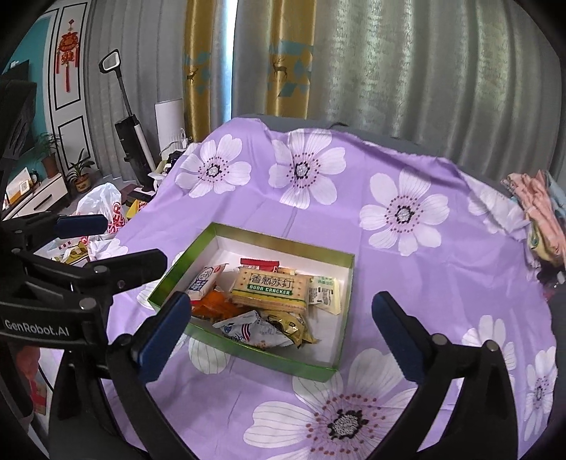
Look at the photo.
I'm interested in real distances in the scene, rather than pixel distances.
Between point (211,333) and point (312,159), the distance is 483mm.
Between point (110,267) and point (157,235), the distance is 432mm.
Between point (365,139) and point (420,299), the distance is 458mm.
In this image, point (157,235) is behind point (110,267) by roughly 374mm.
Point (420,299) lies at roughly 343mm from the camera.
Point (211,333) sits 231mm from the camera.
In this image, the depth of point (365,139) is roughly 566mm.
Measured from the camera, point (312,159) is 558mm away.
